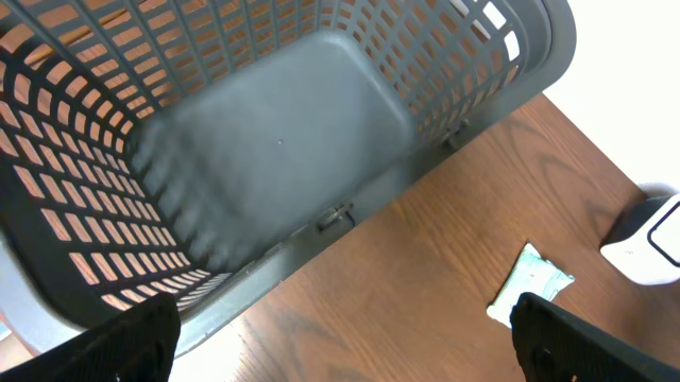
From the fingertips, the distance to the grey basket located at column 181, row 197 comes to 0.425 meters.
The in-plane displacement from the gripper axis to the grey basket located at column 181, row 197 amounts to 0.217 meters left and 0.138 meters down.
